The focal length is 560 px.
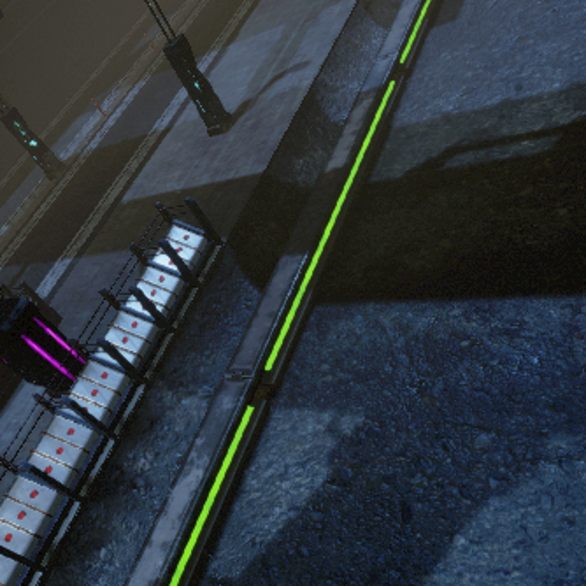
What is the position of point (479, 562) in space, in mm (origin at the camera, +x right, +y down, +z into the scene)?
(2314, 3355, 6724)

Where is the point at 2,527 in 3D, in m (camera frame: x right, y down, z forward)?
(-4.64, 3.73, 8.21)

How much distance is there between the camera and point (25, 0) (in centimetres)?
2498

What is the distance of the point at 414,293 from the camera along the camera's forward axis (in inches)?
410

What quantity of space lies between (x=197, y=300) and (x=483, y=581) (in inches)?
287

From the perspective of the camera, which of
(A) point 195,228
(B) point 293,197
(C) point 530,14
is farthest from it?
(C) point 530,14

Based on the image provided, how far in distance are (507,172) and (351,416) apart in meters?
5.88

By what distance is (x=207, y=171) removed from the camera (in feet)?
49.4

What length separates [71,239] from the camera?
52.8 ft

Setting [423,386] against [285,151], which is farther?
[285,151]

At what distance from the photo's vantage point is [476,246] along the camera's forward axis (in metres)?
10.6

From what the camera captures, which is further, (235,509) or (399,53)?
(399,53)

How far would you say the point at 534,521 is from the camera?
683cm

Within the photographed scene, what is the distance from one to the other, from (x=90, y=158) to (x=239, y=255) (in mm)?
10284

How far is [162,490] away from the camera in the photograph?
9.29 m

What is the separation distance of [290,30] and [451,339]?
13501 millimetres

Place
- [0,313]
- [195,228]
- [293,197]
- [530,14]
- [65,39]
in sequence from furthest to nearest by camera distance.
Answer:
[65,39] → [530,14] → [293,197] → [195,228] → [0,313]

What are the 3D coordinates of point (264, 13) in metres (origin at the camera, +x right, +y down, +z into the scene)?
(-1.13, -9.70, 21.59)

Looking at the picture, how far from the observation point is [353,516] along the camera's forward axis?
7810 millimetres

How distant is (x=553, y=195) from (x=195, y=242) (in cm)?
684

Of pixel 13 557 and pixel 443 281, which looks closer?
pixel 13 557

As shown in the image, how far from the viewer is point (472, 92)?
14.1m

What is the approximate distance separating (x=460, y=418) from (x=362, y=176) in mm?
6870
